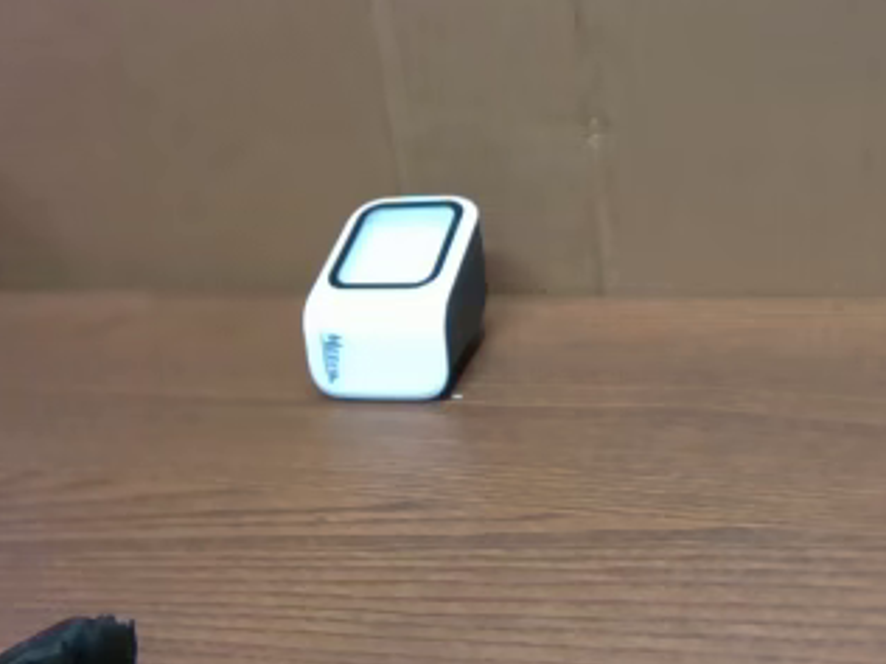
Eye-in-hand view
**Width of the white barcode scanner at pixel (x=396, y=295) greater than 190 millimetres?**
No

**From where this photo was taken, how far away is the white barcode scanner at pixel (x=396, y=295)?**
52.5 centimetres

